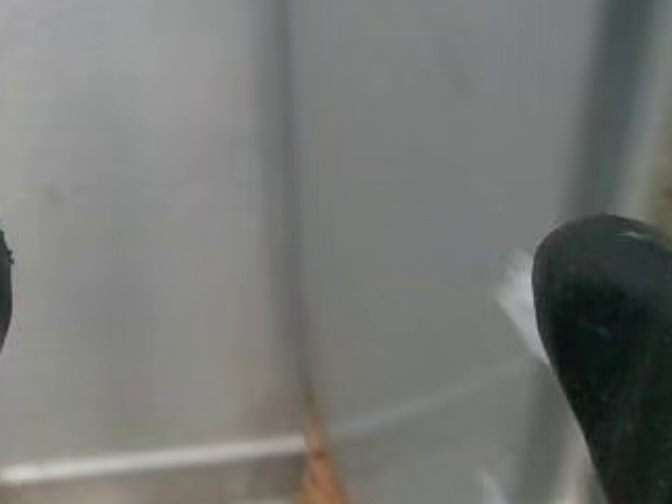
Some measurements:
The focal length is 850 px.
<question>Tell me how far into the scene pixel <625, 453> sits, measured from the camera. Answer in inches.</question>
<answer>3.5 in, roughly.</answer>
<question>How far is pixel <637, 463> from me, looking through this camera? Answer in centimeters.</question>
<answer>8.7 cm from the camera.</answer>
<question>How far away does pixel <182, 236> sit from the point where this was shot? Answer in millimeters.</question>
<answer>The camera is 800 mm from pixel <182, 236>.</answer>
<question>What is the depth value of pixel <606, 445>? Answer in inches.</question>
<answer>I'd estimate 3.7 in.</answer>
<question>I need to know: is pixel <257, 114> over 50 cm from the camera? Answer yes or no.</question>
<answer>Yes</answer>
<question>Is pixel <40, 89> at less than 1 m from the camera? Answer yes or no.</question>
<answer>Yes</answer>
